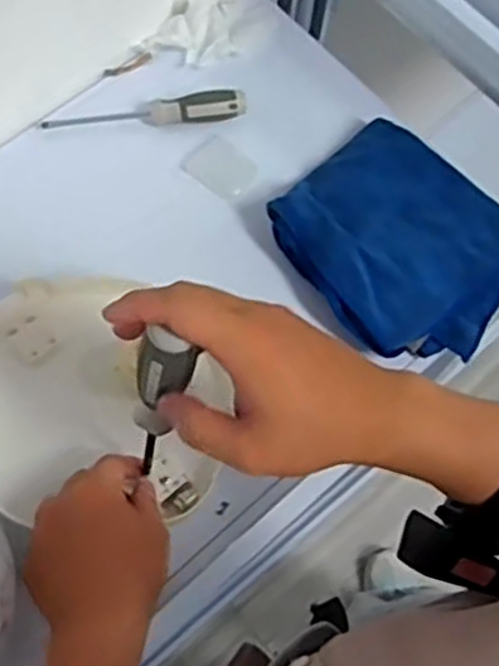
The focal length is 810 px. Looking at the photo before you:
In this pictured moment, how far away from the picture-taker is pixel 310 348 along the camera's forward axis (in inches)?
16.47

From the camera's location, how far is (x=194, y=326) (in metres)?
0.403

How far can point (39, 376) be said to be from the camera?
0.631m

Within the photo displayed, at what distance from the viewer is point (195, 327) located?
40.3cm

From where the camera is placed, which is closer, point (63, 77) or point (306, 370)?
point (306, 370)

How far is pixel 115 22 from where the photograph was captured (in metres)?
0.790

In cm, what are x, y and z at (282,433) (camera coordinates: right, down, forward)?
(1.7, 5.0, 40.6)

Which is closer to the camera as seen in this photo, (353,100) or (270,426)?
(270,426)

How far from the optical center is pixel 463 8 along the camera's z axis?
28.99 inches

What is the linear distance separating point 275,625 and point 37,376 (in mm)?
1064

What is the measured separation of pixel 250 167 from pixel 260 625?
41.05 inches

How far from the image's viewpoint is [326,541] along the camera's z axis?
154.5cm

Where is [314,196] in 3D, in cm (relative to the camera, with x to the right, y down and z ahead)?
(5.7, -12.0, 71.2)

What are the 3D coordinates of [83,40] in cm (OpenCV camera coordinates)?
(-16.2, -28.5, 79.0)

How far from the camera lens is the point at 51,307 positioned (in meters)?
0.666

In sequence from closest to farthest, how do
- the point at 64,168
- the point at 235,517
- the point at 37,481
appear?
the point at 37,481
the point at 235,517
the point at 64,168

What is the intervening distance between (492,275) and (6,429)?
43.0 cm

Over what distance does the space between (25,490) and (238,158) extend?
0.368 m

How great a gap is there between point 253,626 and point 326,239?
1.061 metres

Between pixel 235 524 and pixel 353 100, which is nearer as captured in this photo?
pixel 235 524

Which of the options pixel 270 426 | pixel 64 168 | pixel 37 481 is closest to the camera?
pixel 270 426

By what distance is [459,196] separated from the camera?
2.430 feet

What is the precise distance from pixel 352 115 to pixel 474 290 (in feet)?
0.705
